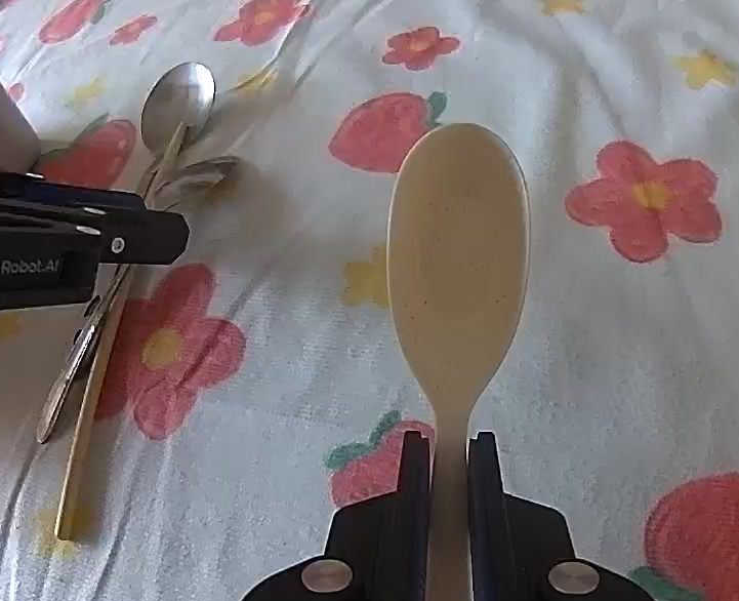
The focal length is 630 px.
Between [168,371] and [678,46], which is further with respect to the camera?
[678,46]

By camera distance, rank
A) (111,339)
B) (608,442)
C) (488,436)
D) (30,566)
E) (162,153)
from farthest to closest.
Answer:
(162,153)
(111,339)
(30,566)
(608,442)
(488,436)

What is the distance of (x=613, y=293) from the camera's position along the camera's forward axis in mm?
188

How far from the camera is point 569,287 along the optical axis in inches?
7.63

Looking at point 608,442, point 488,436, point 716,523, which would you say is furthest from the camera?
point 608,442

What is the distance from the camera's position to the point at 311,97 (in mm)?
281

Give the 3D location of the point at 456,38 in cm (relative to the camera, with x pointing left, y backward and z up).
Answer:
(-3.9, -28.2, 12.5)

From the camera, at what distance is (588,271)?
0.640 feet

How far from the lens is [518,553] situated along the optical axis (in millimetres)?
86

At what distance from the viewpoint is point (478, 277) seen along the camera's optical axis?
0.444 ft

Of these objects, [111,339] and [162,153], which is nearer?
[111,339]

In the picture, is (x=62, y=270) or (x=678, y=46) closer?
(x=62, y=270)

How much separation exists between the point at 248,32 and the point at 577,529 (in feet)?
1.001

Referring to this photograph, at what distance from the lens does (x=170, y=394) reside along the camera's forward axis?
209 millimetres

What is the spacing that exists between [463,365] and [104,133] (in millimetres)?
265

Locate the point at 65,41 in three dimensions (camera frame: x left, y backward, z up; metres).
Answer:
(0.234, -0.408, 0.191)

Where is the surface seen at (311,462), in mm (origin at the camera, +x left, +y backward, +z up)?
(18, -183, -48)

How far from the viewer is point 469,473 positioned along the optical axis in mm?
108

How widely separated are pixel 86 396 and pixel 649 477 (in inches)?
7.39

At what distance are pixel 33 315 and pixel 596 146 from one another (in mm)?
244

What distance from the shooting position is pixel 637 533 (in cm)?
14.8

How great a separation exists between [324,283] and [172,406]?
6.7 centimetres

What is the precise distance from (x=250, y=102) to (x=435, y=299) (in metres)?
0.197
